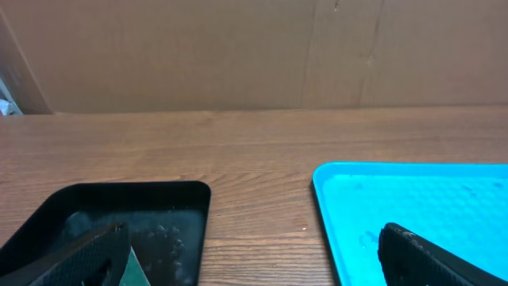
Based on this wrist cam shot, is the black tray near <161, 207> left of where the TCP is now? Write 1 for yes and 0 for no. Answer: 1
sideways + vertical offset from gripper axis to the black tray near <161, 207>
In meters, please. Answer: 0.119 meters left; 0.147 meters down
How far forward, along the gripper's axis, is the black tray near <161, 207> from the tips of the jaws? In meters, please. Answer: 0.188 meters
